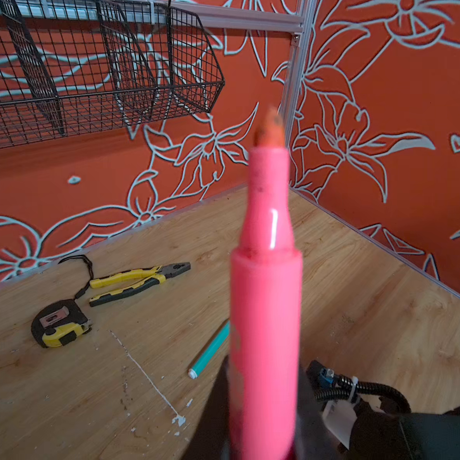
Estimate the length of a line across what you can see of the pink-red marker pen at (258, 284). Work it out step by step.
Actual size ≈ 1.5 cm
Endpoints: (230, 284), (301, 285)
Apparent size = √((301 - 230)² + (285 - 284)²) = 71 px
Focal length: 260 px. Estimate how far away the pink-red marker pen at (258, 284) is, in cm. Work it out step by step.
Depth = focal length × actual size / apparent size = 260 × 1.5 / 71 = 5.5 cm
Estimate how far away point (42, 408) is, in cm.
33.6
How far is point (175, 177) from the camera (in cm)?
64.5
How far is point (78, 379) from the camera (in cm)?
36.4
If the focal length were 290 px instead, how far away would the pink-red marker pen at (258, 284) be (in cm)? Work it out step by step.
Depth = focal length × actual size / apparent size = 290 × 1.5 / 71 = 6.1 cm
